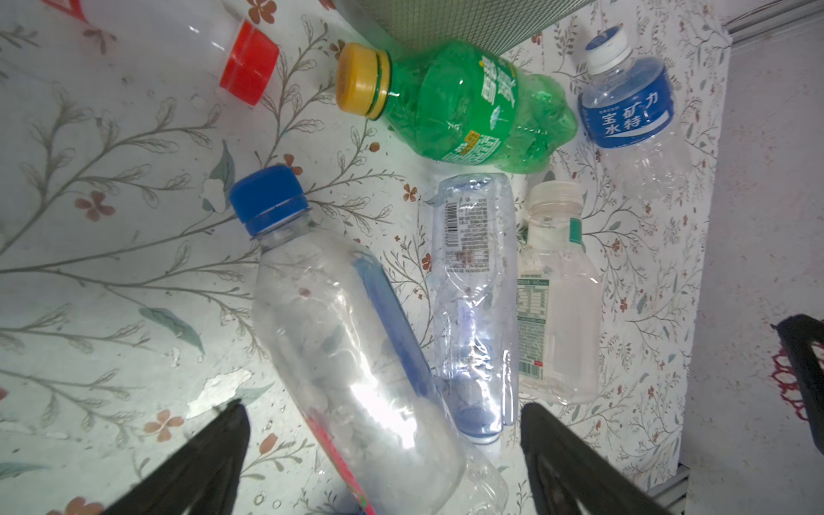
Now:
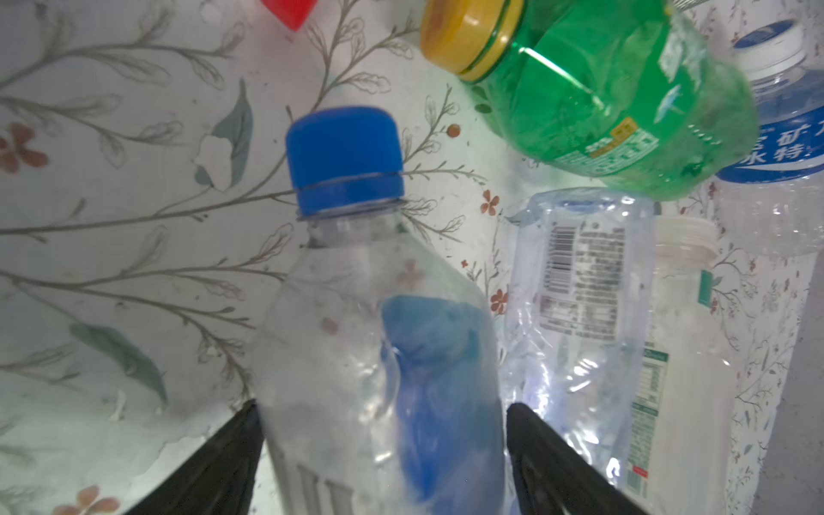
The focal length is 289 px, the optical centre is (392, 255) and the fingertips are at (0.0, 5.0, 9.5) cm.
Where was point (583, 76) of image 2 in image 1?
[438, 110]
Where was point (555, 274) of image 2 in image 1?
[450, 235]
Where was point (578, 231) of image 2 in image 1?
[458, 204]
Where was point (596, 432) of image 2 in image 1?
[487, 332]
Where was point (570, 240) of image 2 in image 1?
[454, 211]
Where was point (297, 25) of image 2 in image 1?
[255, 103]
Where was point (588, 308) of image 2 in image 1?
[470, 253]
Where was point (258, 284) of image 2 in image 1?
[252, 270]
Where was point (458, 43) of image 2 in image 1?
[357, 100]
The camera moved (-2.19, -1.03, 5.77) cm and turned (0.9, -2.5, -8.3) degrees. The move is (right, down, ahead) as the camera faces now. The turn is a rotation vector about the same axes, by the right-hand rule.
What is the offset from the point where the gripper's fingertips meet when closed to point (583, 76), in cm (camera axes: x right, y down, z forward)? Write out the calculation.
Same point in image 1: (438, 110)
Lens distortion: small
Without the rotation = (438, 110) rotated by (-0.9, 2.5, 8.3) degrees = (471, 123)
Disparity in x = 471 − 583 = -112 px
Pixels from centre = 471 − 392 = 79 px
Depth = (focal length × move right − pixels from centre × move ahead) / disparity = (289 × (-2.19) − 79 × 5.77) / (-112) = (-632.91 − 455.83) / (-112) = -1088.74 / (-112) = 9.7 cm
Right of the camera ≈ 6.5 cm
Down from the camera ≈ -5.7 cm
Offset = (right, down, depth) − fingertips = (6.5, -5.7, 9.7) − (0.0, 5.0, 9.5) = (6.5, -10.7, 0.2) cm
Would the fingertips close on that exact spot? no
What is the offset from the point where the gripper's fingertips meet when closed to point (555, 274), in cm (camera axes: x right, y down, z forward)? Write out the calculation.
Same point in image 1: (450, 235)
Lens distortion: small
Without the rotation = (450, 235) rotated by (-0.9, 2.5, 8.3) degrees = (465, 249)
Disparity in x = 465 − 555 = -90 px
Pixels from centre = 465 − 392 = 73 px
Depth = (focal length × move right − pixels from centre × move ahead) / disparity = (289 × (-2.19) − 73 × 5.77) / (-90) = (-632.91 − 421.21) / (-90) = -1054.12 / (-90) = 11.7 cm
Right of the camera = (x − centre x) × depth / focal length = (555 − 392) × 11.7 / 289 = 6.6 cm
Down from the camera = (y − centre y) × depth / focal length = (274 − 255) × 11.7 / 289 = 0.8 cm
Offset = (right, down, depth) − fingertips = (6.6, 0.8, 11.7) − (0.0, 5.0, 9.5) = (6.6, -4.2, 2.2) cm
Would the fingertips close on that exact spot? no
